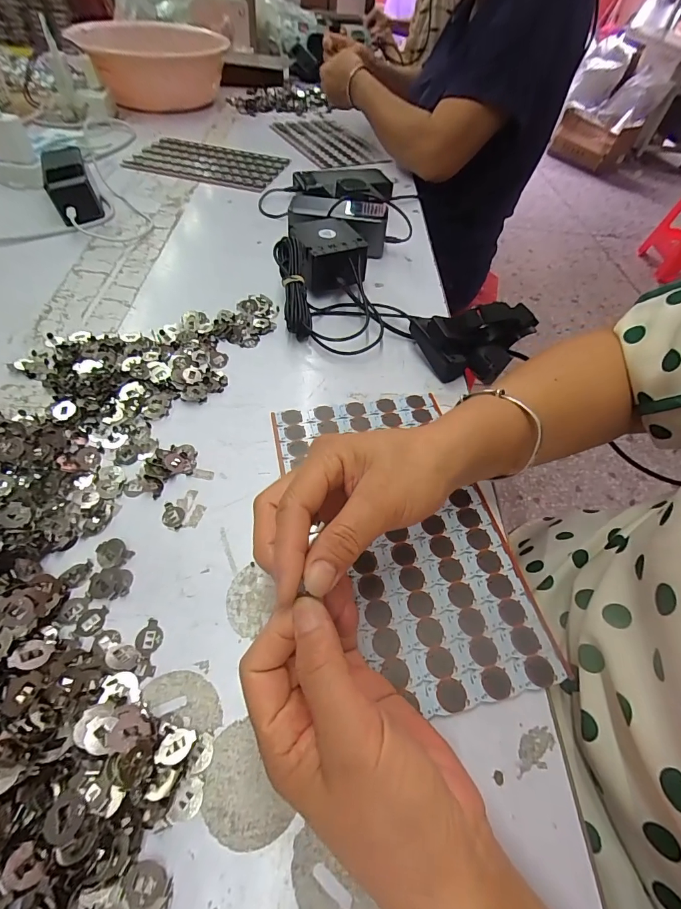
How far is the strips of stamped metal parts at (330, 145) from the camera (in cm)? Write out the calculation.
Edge pixels: (271, 125), (389, 162)
Actual span ≈ 25.9 cm
Apparent span = √((389 − 271)² + (162 − 125)²) = 124 px
Focal length ≈ 390 px
Distance from the camera = focal length × actual span ÷ apparent span = 390 × 25.9 ÷ 124 = 81.5 cm
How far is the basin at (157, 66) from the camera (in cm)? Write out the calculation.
Edge pixels: (64, 37), (227, 38)
Actual span ≈ 37.4 cm
Apparent span = √((227 − 64)² + (38 − 37)²) = 163 px
Distance from the camera = focal length × actual span ÷ apparent span = 390 × 37.4 ÷ 163 = 89.5 cm
